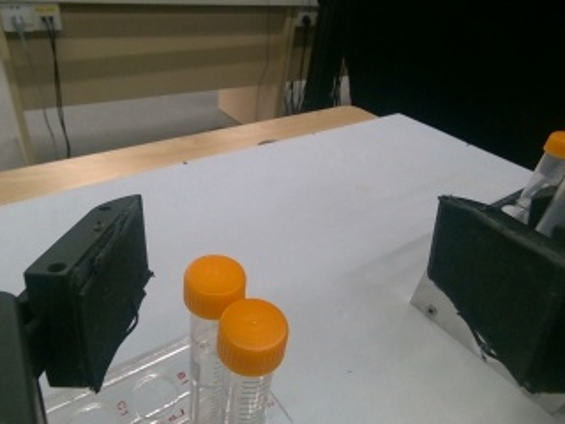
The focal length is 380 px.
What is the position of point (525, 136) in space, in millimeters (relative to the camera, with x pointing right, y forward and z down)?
(636, 1063, -198)

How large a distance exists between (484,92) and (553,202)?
3.659ft

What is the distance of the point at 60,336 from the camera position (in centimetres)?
6.7

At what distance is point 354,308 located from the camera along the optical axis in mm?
289

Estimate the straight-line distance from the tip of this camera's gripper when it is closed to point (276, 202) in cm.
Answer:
28.0

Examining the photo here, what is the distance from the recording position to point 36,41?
3.988ft

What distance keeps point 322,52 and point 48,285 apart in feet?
5.22

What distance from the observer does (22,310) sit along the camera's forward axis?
2.52 inches

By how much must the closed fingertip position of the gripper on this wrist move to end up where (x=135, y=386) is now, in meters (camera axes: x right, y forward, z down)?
(-0.085, 0.101, 0.098)

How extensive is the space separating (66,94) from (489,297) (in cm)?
159.8

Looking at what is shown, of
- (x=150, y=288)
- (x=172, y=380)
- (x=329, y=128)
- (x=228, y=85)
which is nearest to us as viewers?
(x=172, y=380)

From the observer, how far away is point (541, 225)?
6.36 inches

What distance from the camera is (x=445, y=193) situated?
0.46 meters

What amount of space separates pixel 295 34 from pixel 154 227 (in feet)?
5.53

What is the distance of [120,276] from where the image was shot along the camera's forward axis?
0.272 ft

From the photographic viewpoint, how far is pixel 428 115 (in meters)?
1.29

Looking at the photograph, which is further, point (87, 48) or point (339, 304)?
point (87, 48)

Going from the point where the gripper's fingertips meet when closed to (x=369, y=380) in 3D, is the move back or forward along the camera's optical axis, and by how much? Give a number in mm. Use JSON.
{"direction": "forward", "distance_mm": 129}

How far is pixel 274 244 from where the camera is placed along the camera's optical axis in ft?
1.10

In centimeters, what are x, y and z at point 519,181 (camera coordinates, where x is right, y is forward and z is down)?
(29.6, 50.5, -3.9)

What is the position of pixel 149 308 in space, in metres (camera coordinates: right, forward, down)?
(-0.093, 0.259, 0.067)

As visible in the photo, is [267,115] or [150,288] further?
[267,115]

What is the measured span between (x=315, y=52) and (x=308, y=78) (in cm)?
11.2

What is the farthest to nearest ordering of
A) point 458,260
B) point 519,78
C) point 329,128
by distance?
point 519,78 > point 329,128 > point 458,260

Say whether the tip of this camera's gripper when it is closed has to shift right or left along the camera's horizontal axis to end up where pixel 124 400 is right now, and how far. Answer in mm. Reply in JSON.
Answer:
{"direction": "left", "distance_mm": 88}

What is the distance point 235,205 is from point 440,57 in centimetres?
108.5

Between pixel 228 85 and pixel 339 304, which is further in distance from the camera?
pixel 228 85
